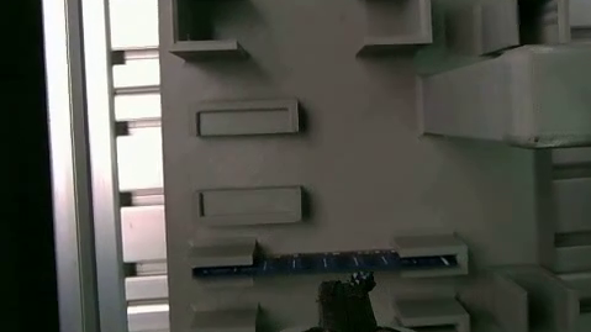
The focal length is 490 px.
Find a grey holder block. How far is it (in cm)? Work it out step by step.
Position in the image: (534, 96)
Edges: (516, 48), (516, 146)
Apparent size = 146 - 48 = 98 px
Physical size ≈ 2.8 cm
Depth = focal length * physical size / apparent size = 490 * 2.8 / 98 = 14.0 cm
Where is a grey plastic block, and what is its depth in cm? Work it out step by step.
Position in the image: (267, 116)
Edges: (192, 120), (297, 116)
Apparent size = sqrt((297 - 192)^2 + (120 - 116)^2) = 105 px
Physical size ≈ 5.5 cm
Depth = focal length * physical size / apparent size = 490 * 5.5 / 105 = 25.7 cm
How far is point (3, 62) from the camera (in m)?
1.034
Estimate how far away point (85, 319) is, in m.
0.271
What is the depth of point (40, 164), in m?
1.034
